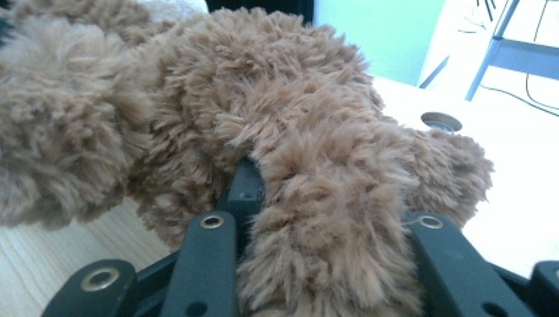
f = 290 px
1. Give the depth of the point at x=181, y=128 relative to the camera. Give it in centimetres.
9.6
2. Give the depth of the point at x=114, y=238 relative to the camera. Give it in centimetres.
22.6
3. Give the depth of the point at x=57, y=264 relative to the camera. Give it in centimetres.
20.8
4. Give the depth of the point at x=446, y=239 relative to the camera. Give it in centimetres.
6.6
